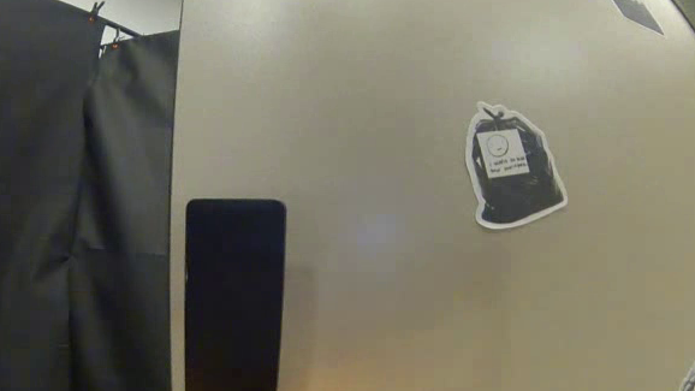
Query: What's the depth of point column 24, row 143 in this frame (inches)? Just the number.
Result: 16.5
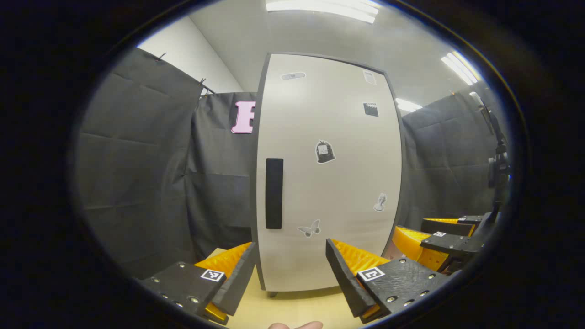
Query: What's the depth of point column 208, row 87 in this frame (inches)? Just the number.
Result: 43.1
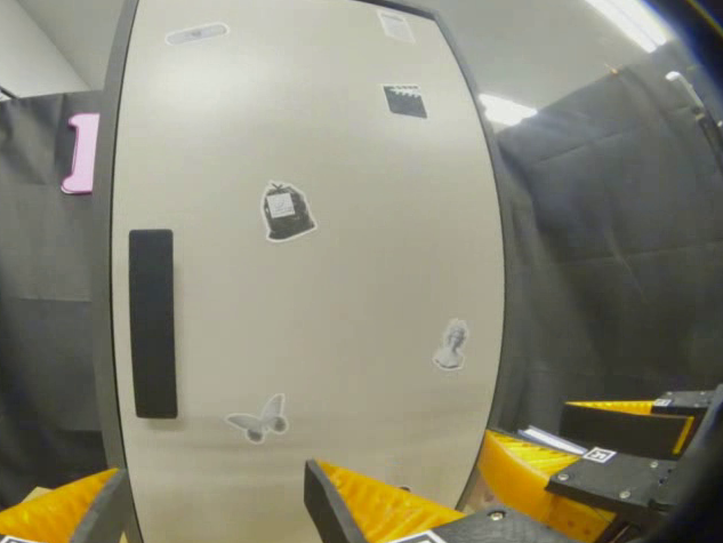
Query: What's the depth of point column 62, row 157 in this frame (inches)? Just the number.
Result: 30.4
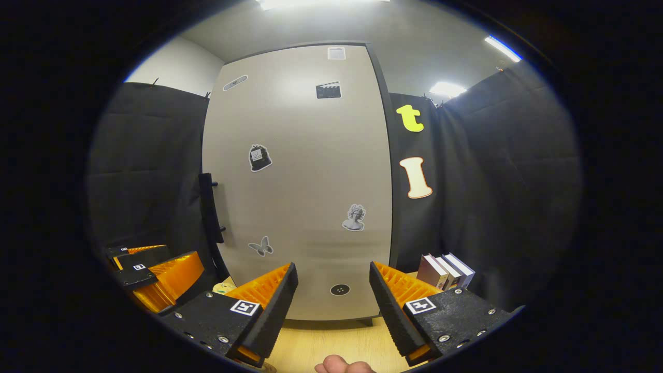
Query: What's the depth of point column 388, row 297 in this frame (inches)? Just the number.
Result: 3.3
